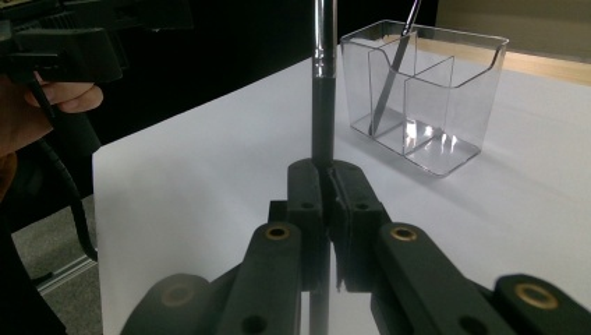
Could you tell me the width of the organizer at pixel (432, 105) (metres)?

0.131

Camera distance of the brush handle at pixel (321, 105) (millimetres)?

84

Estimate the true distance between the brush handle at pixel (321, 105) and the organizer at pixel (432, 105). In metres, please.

0.176

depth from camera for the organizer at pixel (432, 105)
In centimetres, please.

22.8

